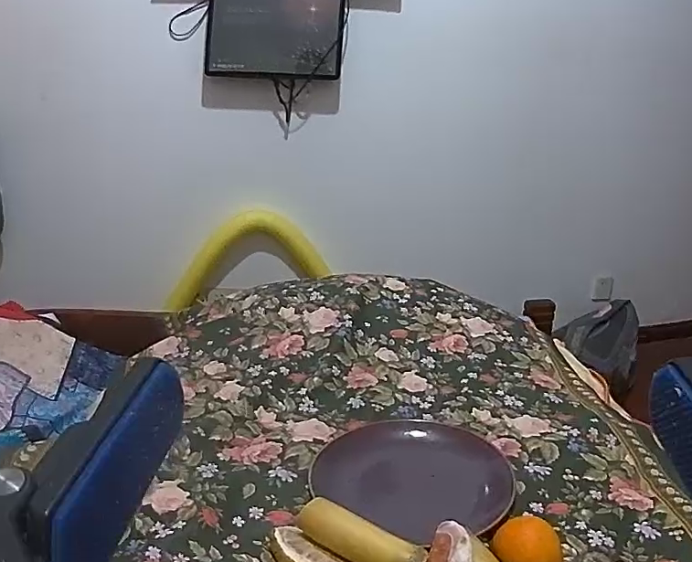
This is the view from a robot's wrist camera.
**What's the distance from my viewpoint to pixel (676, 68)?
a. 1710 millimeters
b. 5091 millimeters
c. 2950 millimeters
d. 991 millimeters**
a

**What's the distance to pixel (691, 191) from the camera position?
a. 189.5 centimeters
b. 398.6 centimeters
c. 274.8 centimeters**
a

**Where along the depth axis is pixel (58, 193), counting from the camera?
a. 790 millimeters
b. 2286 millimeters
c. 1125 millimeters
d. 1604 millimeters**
d

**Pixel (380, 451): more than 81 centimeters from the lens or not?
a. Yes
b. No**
b

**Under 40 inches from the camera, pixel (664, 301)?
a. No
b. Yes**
a

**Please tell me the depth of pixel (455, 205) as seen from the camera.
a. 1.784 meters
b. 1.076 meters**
a

